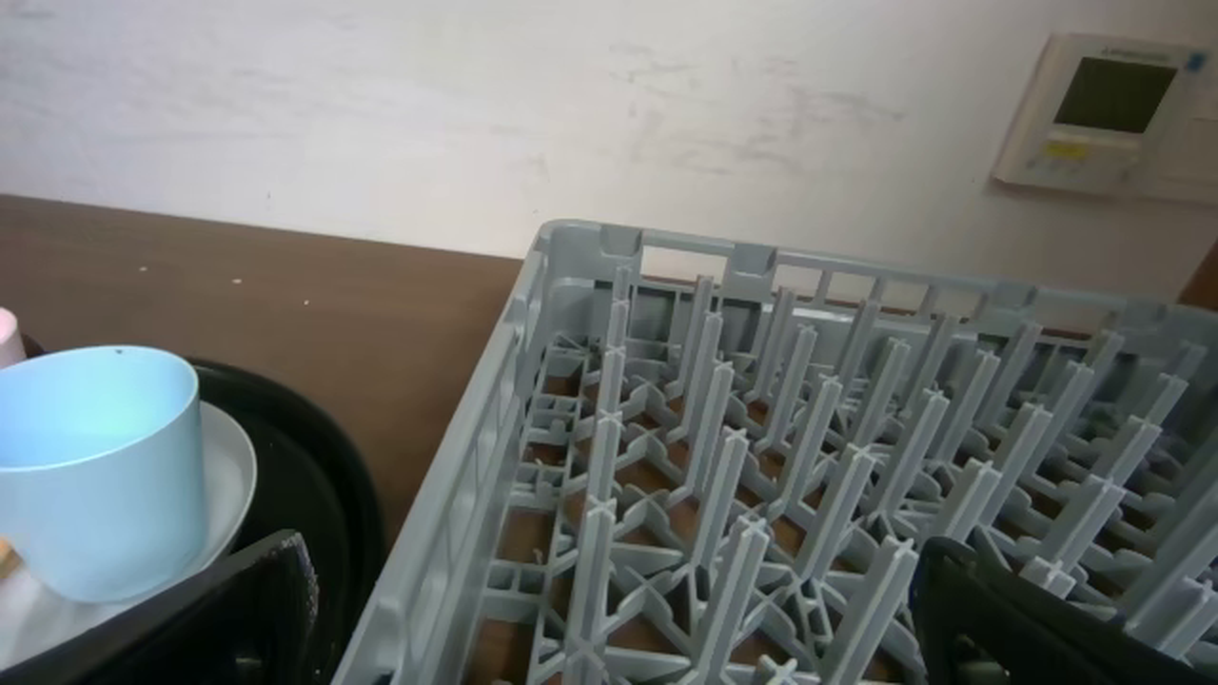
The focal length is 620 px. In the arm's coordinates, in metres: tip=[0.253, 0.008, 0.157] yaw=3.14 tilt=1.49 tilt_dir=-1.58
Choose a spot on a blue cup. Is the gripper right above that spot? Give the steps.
Blue cup: pixel (103, 501)
Going straight down, the gripper lands: below the picture
Gap right in the picture ≈ -0.163 m
Gap up in the picture ≈ 0.089 m
Picture right, in the arm's axes = (cos(yaw), sin(yaw)) = (cos(3.14), sin(3.14)) = (-1.000, 0.002)
Picture up, in the arm's axes = (-sin(yaw), cos(yaw)) = (-0.002, -1.000)
Move = gap right × picture right + gap up × picture up = -0.163 × (-1.000, 0.002) + 0.089 × (-0.002, -1.000) = (0.163, -0.089) m
New position = tip + move = (0.253, 0.008) + (0.163, -0.089) = (0.416, -0.081) m
Distance to move = √(0.163² + (-0.089)²) = 0.186 m
Lined up (within 0.02 m)? 0.186 ≥ 0.02, so no
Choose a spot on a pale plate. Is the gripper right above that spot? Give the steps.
Pale plate: pixel (44, 619)
Going straight down, the gripper lands: below the picture
Gap right in the picture ≈ -0.204 m
Gap up in the picture ≈ 0.090 m
Picture right, in the arm's axes = (cos(yaw), sin(yaw)) = (cos(3.14), sin(3.14)) = (-1.000, 0.002)
Picture up, in the arm's axes = (-sin(yaw), cos(yaw)) = (-0.002, -1.000)
Move = gap right × picture right + gap up × picture up = -0.204 × (-1.000, 0.002) + 0.090 × (-0.002, -1.000) = (0.204, -0.090) m
New position = tip + move = (0.253, 0.008) + (0.204, -0.090) = (0.457, -0.082) m
Distance to move = √(0.204² + (-0.090)²) = 0.223 m
Lined up (within 0.02 m)? 0.223 ≥ 0.02, so no
